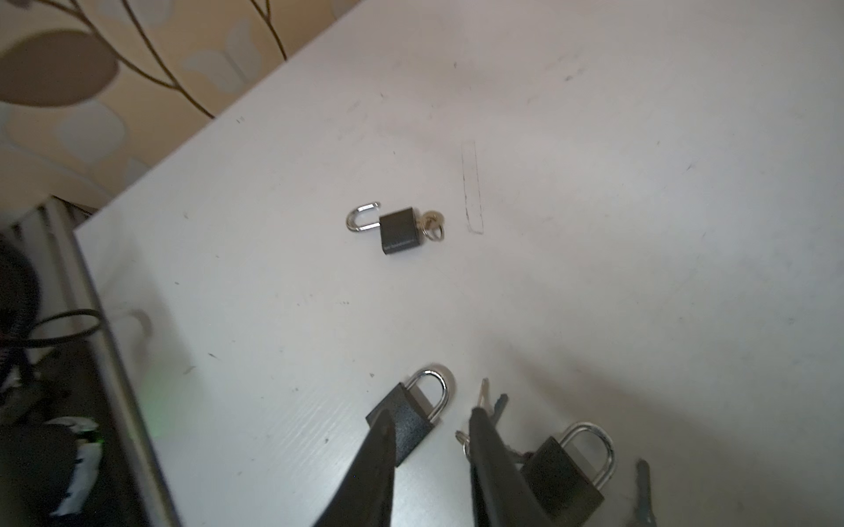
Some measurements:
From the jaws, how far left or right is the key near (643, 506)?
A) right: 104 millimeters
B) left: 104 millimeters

A

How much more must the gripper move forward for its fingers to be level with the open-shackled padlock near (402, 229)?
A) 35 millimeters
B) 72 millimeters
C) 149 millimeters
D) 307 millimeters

C

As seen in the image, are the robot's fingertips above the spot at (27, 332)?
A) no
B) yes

A

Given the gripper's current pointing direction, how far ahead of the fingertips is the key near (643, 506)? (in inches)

0.6 inches

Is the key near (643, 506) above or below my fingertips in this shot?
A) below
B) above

A

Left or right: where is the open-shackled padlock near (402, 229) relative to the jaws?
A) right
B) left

B

